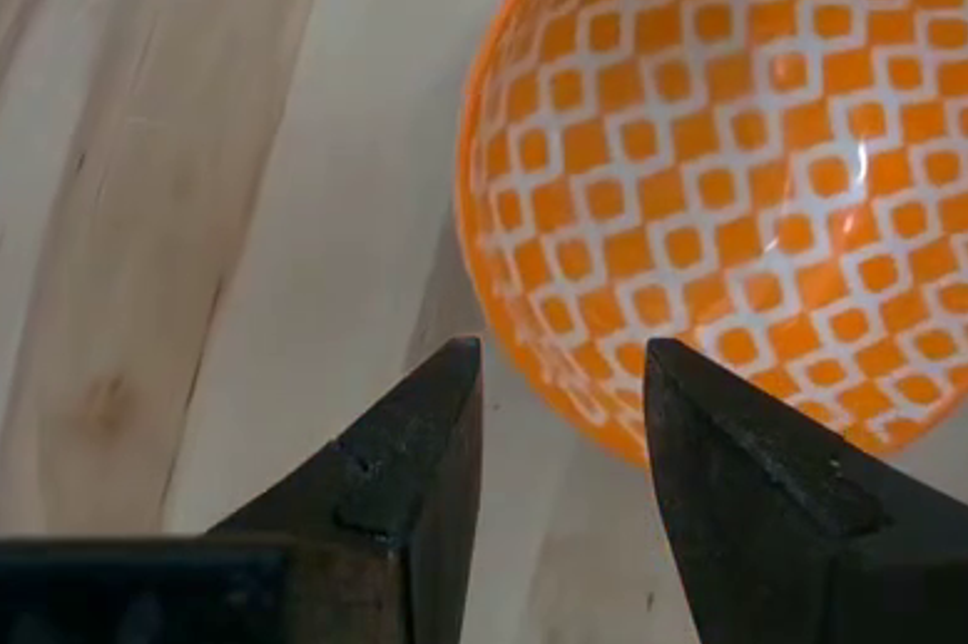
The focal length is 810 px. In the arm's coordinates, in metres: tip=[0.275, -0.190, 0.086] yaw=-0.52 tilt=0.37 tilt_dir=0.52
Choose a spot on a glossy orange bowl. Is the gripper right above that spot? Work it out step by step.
Glossy orange bowl: at (760, 150)
Going straight down, the gripper lands at: (507, 330)
Gap right in the image ≈ 0.064 m
Gap up in the image ≈ 0.035 m
Image right, in the arm's axes = (cos(yaw), sin(yaw)) = (cos(-0.52), sin(-0.52)) = (0.868, -0.497)
Image up, in the arm's axes = (-sin(yaw), cos(yaw)) = (0.497, 0.868)
Move = gap right · image right + gap up · image up = 0.064 · (0.868, -0.497) + 0.035 · (0.497, 0.868) = (0.073, -0.001) m
New position = tip + move = (0.275, -0.190) + (0.073, -0.001) = (0.348, -0.191) m
Length of the move = √(0.073² + (-0.001)²) = 0.073 m
Lined up (within 0.02 m)? 0.073 ≥ 0.02, so no
